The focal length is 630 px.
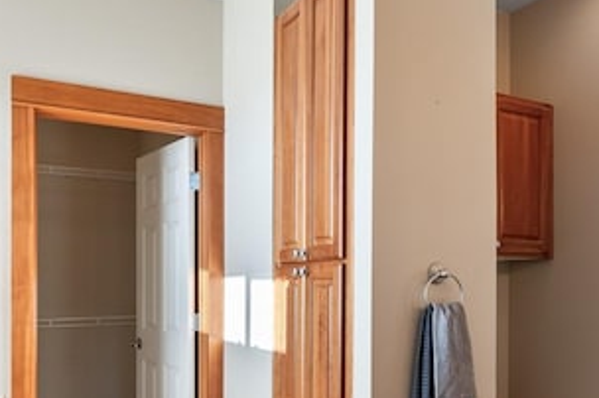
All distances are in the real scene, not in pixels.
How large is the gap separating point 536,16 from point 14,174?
8.33ft

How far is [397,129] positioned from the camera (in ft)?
6.60

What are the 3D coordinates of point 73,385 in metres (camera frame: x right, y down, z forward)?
(-1.64, 1.38, 4.69)

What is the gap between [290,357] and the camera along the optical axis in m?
2.49

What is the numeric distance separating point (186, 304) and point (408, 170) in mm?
1710

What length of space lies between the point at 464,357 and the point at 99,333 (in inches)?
143

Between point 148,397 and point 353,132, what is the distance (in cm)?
234

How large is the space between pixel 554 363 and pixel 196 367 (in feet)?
5.84

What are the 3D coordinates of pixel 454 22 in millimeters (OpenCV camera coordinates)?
(524, -581, 2157)

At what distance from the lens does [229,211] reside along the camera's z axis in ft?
10.4

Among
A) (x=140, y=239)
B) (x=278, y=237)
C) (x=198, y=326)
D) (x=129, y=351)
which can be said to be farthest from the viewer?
(x=129, y=351)

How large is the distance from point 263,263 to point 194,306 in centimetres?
65

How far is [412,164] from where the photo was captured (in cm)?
203

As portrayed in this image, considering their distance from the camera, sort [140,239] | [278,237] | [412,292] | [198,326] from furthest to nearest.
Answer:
1. [140,239]
2. [198,326]
3. [278,237]
4. [412,292]

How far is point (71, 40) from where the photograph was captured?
309 cm

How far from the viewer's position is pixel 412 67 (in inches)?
81.1

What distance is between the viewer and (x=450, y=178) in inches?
82.0

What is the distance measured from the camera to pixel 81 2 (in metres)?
3.14

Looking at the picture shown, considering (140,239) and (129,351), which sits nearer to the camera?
(140,239)

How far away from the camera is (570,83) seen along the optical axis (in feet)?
9.58

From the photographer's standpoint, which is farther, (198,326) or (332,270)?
(198,326)

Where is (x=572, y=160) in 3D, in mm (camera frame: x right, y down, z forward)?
(1274, -176, 2868)

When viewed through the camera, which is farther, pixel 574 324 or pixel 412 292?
pixel 574 324
